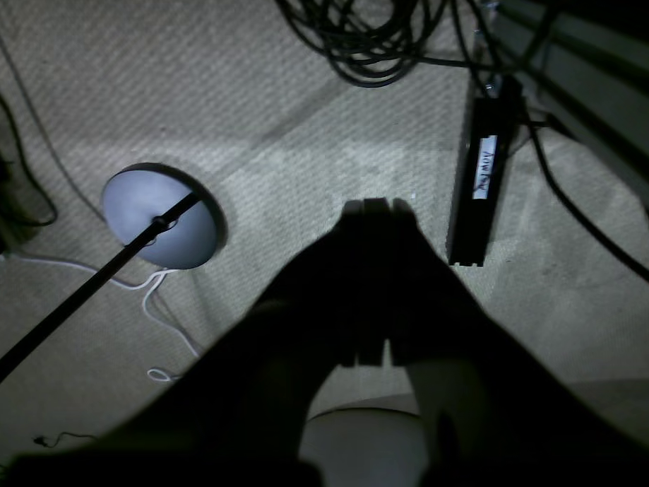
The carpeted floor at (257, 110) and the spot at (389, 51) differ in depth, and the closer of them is the spot at (389, 51).
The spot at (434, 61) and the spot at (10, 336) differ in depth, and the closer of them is the spot at (434, 61).
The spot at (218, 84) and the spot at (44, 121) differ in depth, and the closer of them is the spot at (218, 84).
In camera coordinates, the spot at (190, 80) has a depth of 712mm.
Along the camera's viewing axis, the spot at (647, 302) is 766mm out.
